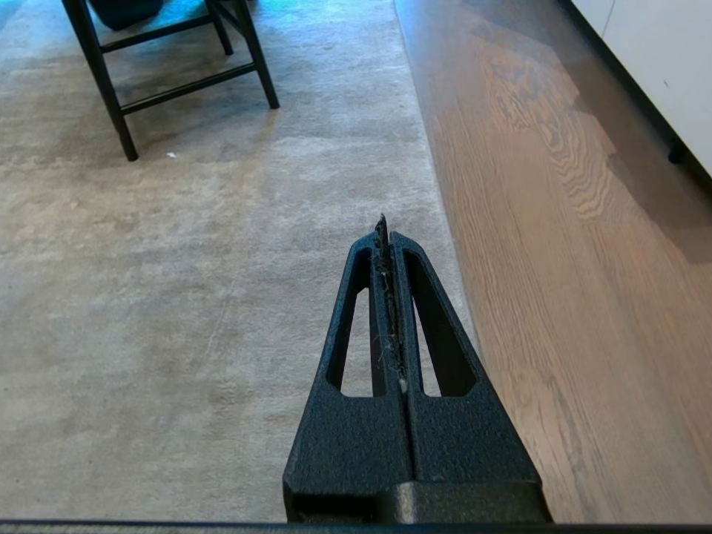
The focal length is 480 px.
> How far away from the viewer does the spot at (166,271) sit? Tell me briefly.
Looks like 98.2 centimeters.
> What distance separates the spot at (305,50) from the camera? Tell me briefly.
Looks like 151.4 centimeters.
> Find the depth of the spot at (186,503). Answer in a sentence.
It's 70.2 centimeters away.
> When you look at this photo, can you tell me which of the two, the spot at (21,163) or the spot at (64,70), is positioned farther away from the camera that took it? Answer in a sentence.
The spot at (64,70) is deeper.
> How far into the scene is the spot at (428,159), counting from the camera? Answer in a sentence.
The depth is 114.7 centimeters.
